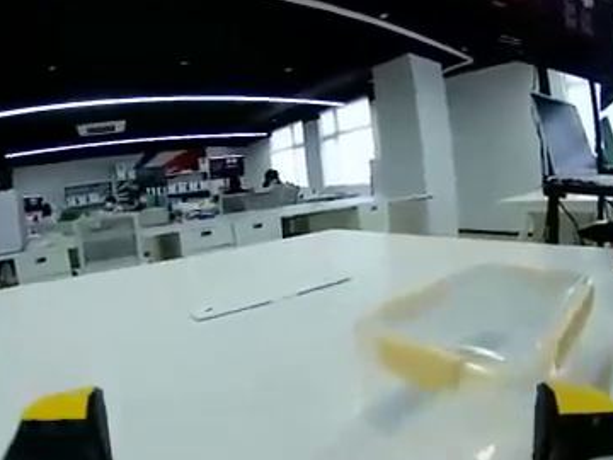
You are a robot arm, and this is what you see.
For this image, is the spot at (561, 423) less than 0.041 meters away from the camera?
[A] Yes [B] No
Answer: B
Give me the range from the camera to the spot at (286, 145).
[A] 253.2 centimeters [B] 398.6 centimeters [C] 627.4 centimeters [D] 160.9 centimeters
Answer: C
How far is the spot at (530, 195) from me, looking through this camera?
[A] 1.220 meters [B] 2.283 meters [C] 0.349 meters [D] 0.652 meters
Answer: B
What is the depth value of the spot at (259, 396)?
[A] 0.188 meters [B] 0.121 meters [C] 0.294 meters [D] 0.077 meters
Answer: C
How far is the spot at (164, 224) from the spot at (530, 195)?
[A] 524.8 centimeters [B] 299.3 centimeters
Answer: B
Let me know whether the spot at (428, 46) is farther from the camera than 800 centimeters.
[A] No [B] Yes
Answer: A
